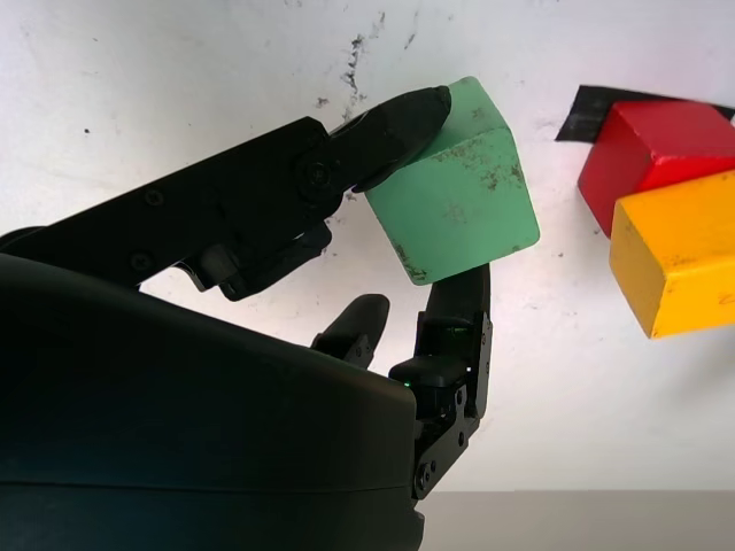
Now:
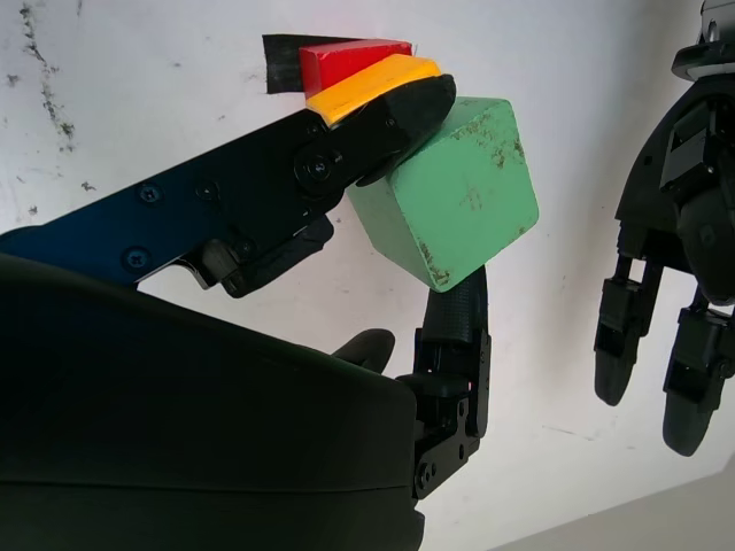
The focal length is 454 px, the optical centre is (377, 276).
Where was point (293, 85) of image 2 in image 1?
[585, 136]
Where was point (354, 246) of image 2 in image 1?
[563, 277]
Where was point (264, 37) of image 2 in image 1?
[581, 87]
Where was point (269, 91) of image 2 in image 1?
[557, 138]
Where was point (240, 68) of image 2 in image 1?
[540, 114]
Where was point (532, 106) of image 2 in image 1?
out of view
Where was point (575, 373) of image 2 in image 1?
[706, 402]
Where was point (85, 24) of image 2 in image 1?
[407, 58]
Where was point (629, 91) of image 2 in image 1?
out of view
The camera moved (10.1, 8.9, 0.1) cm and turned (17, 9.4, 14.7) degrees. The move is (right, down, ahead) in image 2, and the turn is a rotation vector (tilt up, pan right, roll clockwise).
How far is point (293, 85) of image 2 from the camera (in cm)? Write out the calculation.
Same point in image 1: (585, 136)
Lens distortion: small
Without the rotation = (585, 136) rotated by (-17, -9.4, -14.7) degrees = (471, 244)
Parallax in x = 471 − 293 = 178 px
Pixels from centre = 471 − 377 = 94 px
Depth = (focal length × move right − pixels from centre × move ahead) / parallax = (454 × 10.1 − 94 × 0.1) / 178 = (4585.4 − 9.4) / 178 = 4576 / 178 = 25.7 cm
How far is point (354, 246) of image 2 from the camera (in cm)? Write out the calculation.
Same point in image 1: (563, 277)
Lens distortion: small
Without the rotation = (563, 277) rotated by (-17, -9.4, -14.7) degrees = (497, 373)
Parallax in x = 497 − 354 = 143 px
Pixels from centre = 497 − 377 = 120 px
Depth = (focal length × move right − pixels from centre × move ahead) / parallax = (454 × 10.1 − 120 × 0.1) / 143 = (4585.4 − 12) / 143 = 4573.4 / 143 = 32.0 cm
